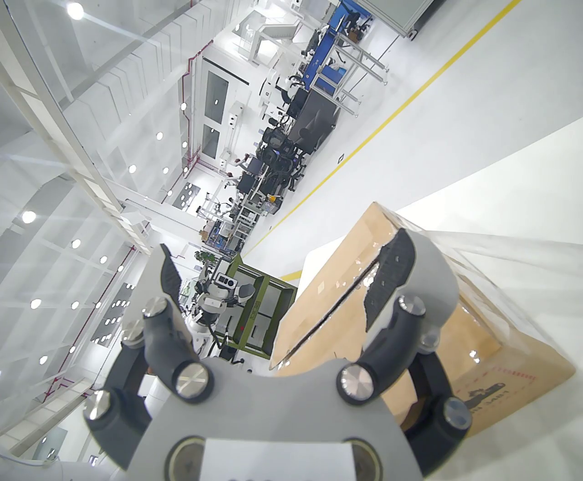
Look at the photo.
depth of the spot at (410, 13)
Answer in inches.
88.7 in
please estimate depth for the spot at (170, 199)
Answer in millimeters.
6046 mm
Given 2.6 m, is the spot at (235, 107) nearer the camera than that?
no
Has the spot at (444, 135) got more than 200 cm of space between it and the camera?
no
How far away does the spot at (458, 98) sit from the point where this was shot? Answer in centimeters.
142.4 cm
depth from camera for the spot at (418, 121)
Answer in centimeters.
176.8 cm
